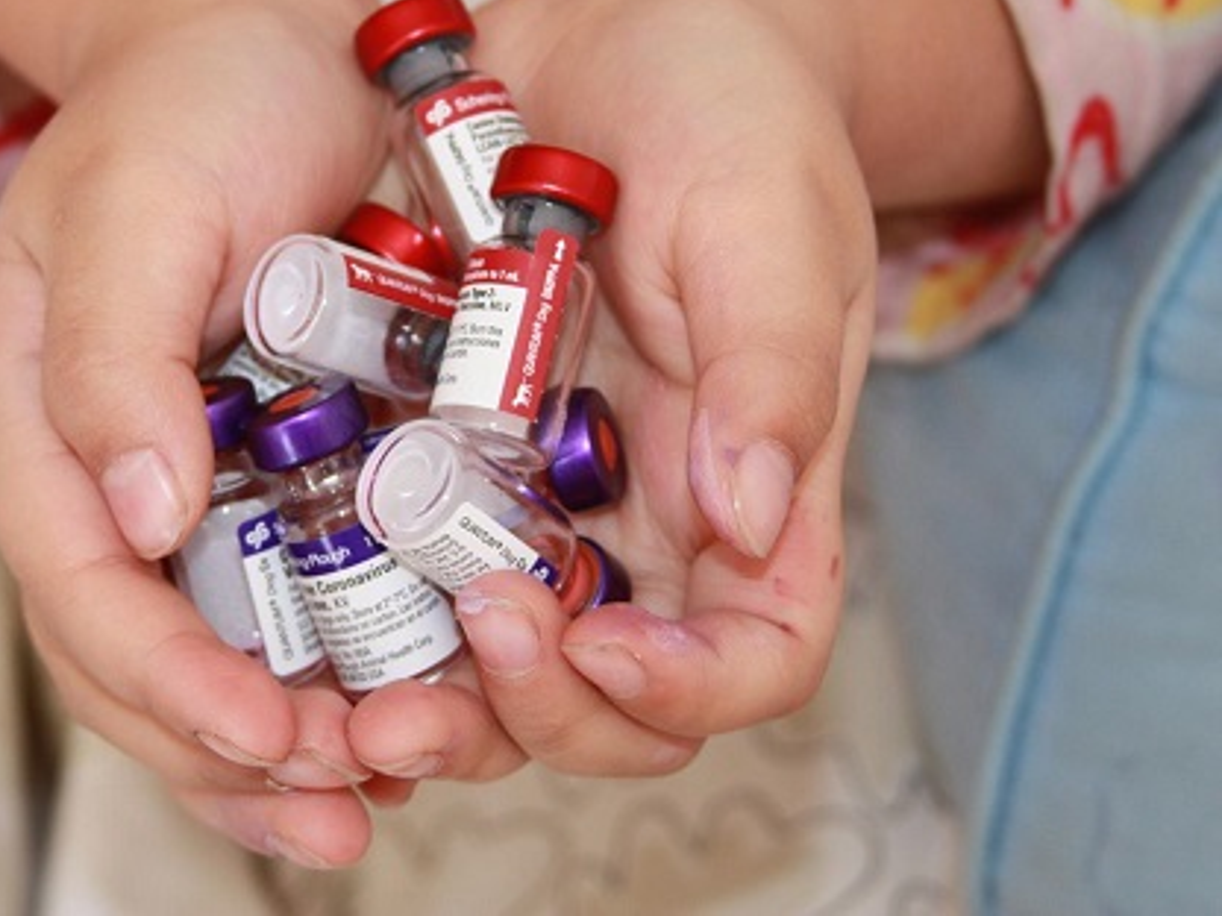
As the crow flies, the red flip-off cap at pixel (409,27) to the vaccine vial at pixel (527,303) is 4.3 centimetres.
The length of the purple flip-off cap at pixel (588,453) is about 1.4 centimetres.
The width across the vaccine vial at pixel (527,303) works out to 1.5 centimetres.
